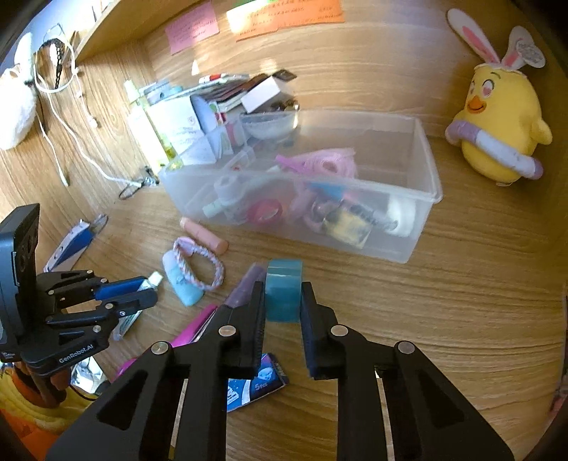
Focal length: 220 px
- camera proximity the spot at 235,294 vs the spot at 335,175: The spot at 235,294.
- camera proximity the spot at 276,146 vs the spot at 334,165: The spot at 334,165.
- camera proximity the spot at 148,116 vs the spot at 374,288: The spot at 374,288.
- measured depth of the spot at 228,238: 0.22 meters.
